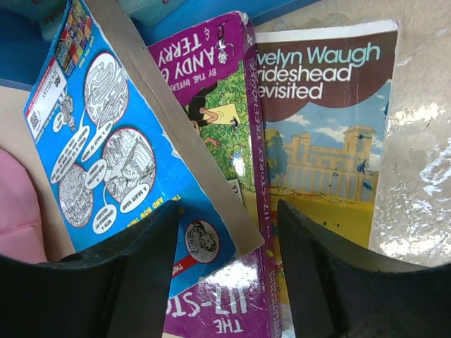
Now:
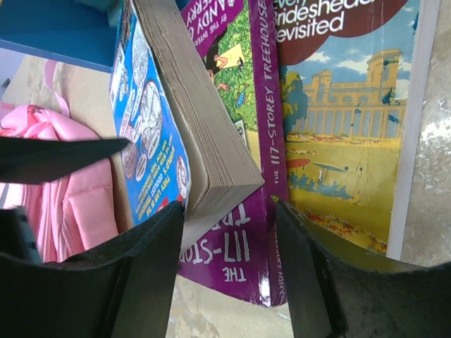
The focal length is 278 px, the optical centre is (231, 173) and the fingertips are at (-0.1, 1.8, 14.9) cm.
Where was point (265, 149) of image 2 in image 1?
[260, 207]
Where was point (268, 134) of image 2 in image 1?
[261, 193]
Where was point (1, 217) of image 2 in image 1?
out of view
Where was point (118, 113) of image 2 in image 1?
[50, 145]
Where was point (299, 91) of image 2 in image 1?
[278, 147]
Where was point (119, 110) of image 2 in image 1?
[52, 141]
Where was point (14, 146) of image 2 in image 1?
out of view
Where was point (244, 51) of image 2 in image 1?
[240, 112]
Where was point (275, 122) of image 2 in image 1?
[264, 179]
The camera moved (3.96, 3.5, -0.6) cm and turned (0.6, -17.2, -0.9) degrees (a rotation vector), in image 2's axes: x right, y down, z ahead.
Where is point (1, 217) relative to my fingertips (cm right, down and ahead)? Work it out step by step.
Same point in image 1: out of view, so can't triangulate
Estimated depth ~ 18.1 cm
Right of the camera ~ -15.2 cm
Down from the camera ~ 2.9 cm
Offset = (right, down, depth) - fingertips = (-15.2, 2.9, 18.1) - (-0.1, 1.8, 14.9) = (-15.1, 1.1, 3.2) cm
Between the fingers? no
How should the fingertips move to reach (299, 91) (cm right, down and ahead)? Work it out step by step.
Same point in image 1: (278, 147)
Lens distortion: small
Without the rotation = (278, 147) rotated by (-0.6, 17.2, 0.9) degrees = (372, 149)
Parallax in x = 372 - 299 = 73 px
Pixels from centre = 372 - 231 = 141 px
Depth = (focal length * move right - pixels from centre * move ahead) / parallax = (278 * 3.96 - 141 * (-0.6)) / 73 = (1100.88 - (-84.6)) / 73 = 1185.48 / 73 = 16.2 cm
Right of the camera = (x - centre x) * depth / focal length = (299 - 231) * 16.2 / 278 = 4.0 cm
Down from the camera = (y - centre y) * depth / focal length = (91 - 173) * 16.2 / 278 = -4.8 cm
Offset = (right, down, depth) - fingertips = (4.0, -4.8, 16.2) - (-0.1, 1.8, 14.9) = (4.1, -6.6, 1.3) cm
Between the fingers? no
